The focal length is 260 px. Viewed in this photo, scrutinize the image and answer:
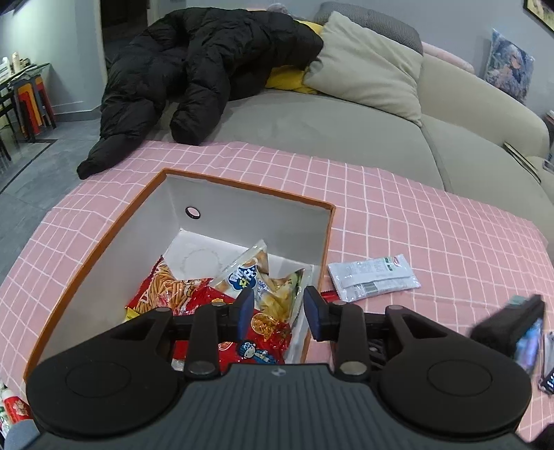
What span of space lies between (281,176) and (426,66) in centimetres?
95.7

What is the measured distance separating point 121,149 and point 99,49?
1855 millimetres

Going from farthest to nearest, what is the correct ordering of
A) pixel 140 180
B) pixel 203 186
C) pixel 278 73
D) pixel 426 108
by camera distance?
pixel 426 108 > pixel 278 73 > pixel 140 180 > pixel 203 186

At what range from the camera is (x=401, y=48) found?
761 mm

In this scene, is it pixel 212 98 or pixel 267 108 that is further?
pixel 267 108

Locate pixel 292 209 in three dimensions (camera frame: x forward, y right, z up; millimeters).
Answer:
(286, 16, 24)

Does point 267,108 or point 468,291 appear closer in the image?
point 468,291

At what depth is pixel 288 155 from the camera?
1.755 ft

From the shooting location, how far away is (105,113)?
1.651ft

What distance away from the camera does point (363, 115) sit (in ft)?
2.337

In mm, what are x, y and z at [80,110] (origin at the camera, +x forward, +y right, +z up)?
(1532, -1684, 1028)

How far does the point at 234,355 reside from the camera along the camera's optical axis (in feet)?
0.724

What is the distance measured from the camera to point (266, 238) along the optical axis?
333mm

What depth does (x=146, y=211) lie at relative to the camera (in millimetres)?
278

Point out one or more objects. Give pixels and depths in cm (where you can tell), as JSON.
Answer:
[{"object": "grey sofa", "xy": [329, 125], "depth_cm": 64.7}, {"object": "red bag", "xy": [207, 301]}, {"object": "pink checked cloth", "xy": [432, 225], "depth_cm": 42.8}, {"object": "orange box", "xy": [103, 242], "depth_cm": 21.4}, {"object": "clear chip bag", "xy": [249, 277]}, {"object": "black jacket", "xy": [194, 69], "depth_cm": 52.9}]

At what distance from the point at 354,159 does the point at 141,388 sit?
588 millimetres

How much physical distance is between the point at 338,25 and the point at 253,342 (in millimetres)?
1064

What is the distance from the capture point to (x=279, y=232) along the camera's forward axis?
0.319 meters
